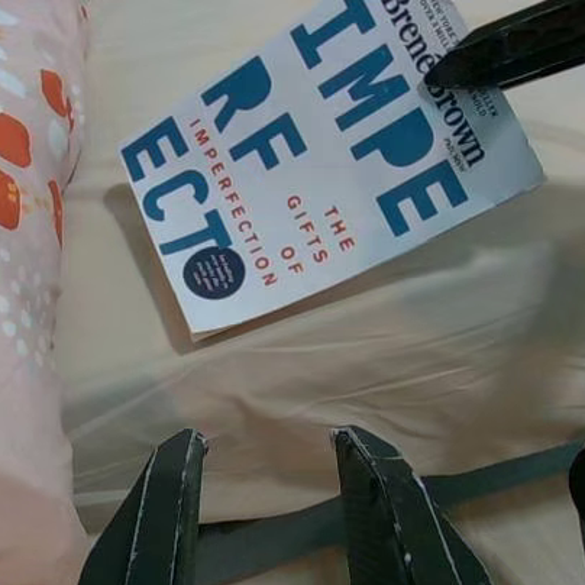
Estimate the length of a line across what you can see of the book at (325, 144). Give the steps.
True size ≈ 17.9 cm
Edges: (149, 233), (439, 88)
Size in pixels = √((439 − 149)² + (233 − 88)²) = 324 px
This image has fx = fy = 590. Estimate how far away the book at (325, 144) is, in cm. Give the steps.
Distance = focal length × true size / size in pixels = 590 × 17.9 / 324 = 32.6 cm
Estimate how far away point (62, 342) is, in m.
0.344
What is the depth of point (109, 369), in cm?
33.5
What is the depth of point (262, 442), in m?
0.384
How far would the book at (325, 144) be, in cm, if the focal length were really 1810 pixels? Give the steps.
Distance = focal length × true size / size in pixels = 1810 × 17.9 / 324 = 100.0 cm
